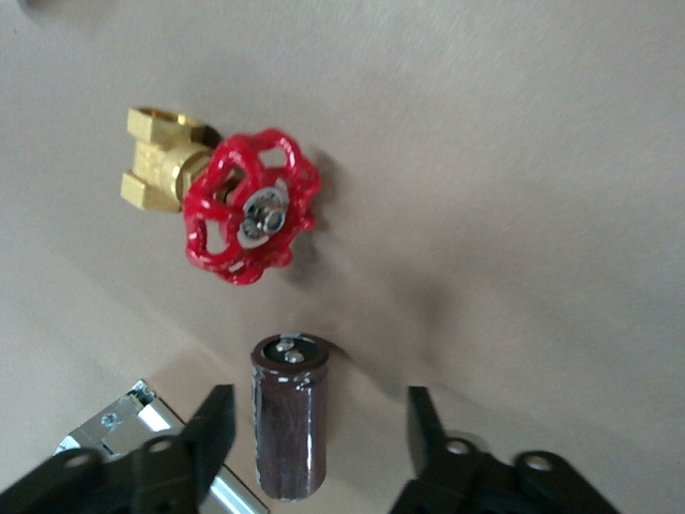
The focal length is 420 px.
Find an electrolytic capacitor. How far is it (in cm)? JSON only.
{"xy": [289, 418], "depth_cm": 14.9}
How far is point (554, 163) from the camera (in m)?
0.127
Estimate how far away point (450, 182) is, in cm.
13.8
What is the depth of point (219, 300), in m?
0.183
